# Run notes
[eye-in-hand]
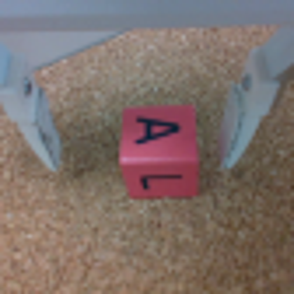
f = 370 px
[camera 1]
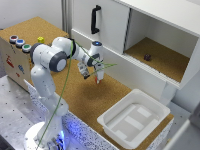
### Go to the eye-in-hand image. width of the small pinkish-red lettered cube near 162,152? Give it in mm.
around 35 millimetres

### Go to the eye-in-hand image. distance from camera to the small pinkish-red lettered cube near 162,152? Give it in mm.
around 167 millimetres

